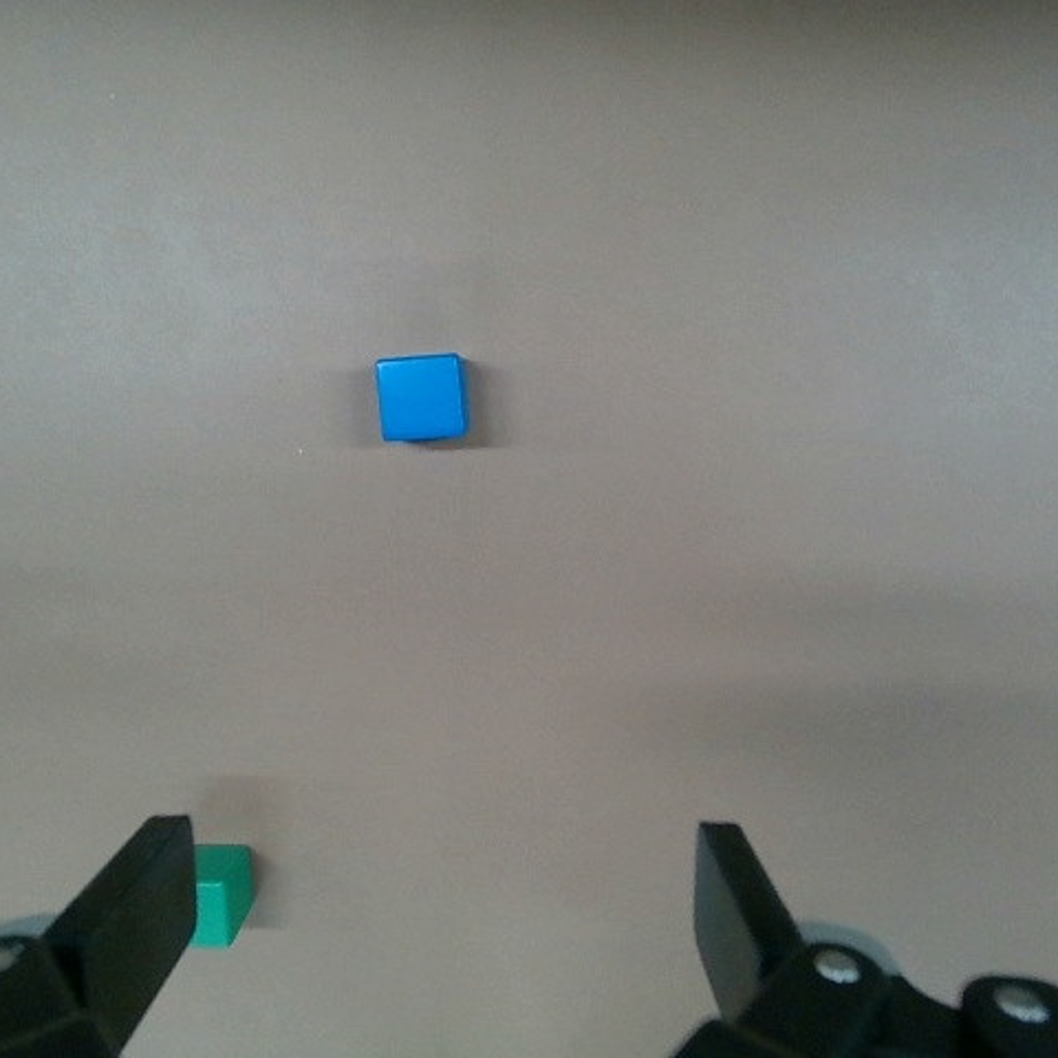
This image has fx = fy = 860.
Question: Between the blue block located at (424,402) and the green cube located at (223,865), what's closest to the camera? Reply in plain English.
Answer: Checking the blue block located at (424,402) against the green cube located at (223,865), the one with less depth is the blue block.

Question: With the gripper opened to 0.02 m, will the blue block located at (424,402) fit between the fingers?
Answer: no

